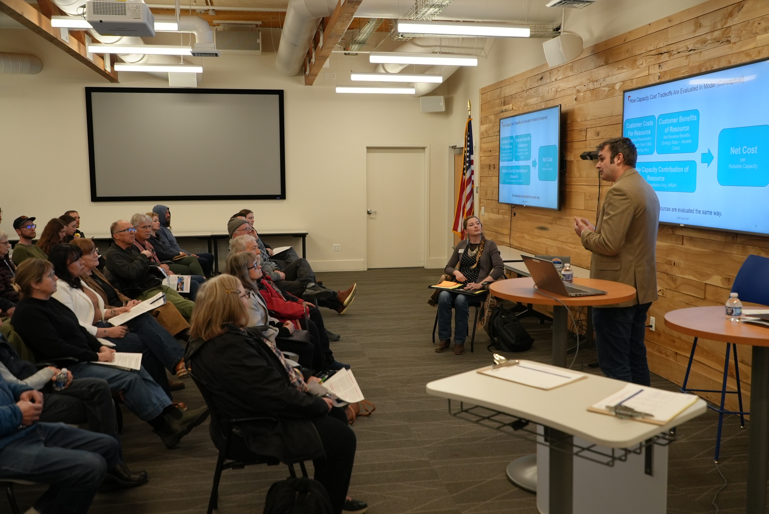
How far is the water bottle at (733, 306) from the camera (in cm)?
296.9
